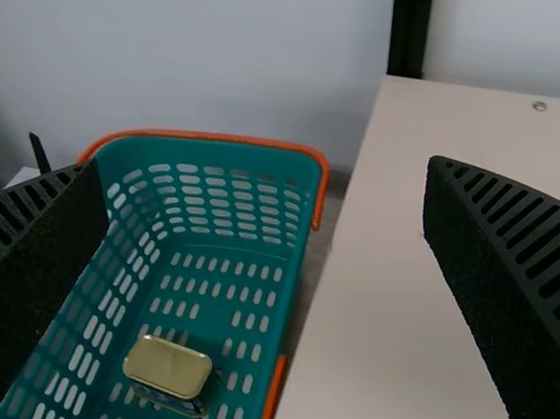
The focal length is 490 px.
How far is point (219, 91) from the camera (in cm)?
70.2
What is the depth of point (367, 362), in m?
0.337
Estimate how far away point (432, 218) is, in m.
0.126
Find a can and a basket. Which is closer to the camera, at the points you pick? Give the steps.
Can: pixel (168, 365), depth ≈ 50.2 cm
Basket: pixel (165, 248), depth ≈ 66.3 cm
Comparison: 50.2 < 66.3
Closer: can
